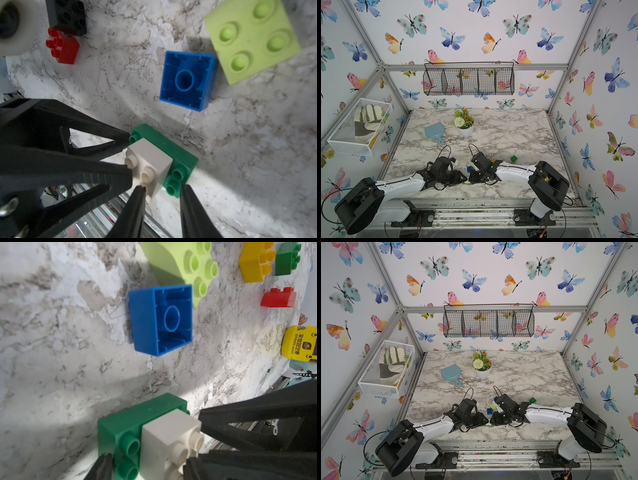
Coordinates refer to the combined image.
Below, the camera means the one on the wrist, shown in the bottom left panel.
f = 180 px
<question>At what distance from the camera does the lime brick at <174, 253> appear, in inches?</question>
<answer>roughly 3.7 inches</answer>
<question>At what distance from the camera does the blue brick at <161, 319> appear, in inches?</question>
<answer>roughly 3.7 inches</answer>
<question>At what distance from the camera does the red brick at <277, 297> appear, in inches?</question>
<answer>roughly 9.9 inches</answer>
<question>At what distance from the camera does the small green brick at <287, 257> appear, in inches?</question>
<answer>roughly 10.2 inches</answer>
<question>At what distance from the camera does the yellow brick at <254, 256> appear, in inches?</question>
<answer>roughly 6.9 inches</answer>
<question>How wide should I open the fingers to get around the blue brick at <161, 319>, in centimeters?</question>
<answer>roughly 3.6 centimeters</answer>
